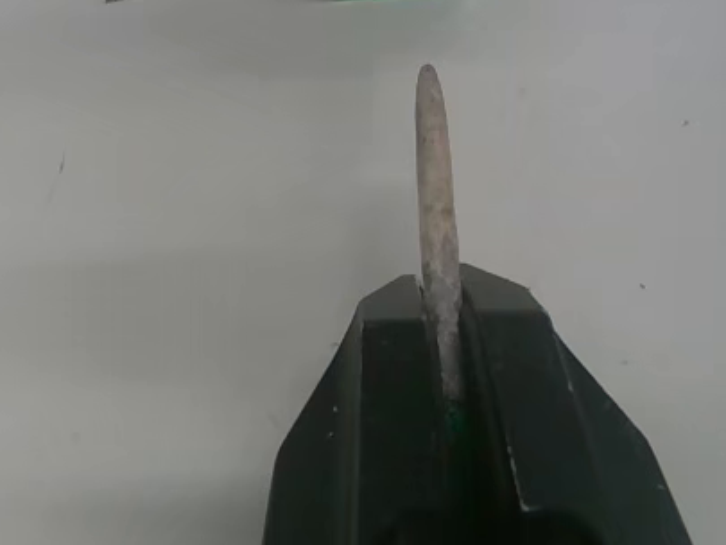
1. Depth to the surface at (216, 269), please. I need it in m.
0.123 metres
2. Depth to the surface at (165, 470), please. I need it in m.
0.110 metres
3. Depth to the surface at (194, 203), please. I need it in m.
0.129 metres
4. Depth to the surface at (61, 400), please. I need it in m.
0.115 metres
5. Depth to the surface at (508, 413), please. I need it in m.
0.065 metres
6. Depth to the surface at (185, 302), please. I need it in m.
0.121 metres
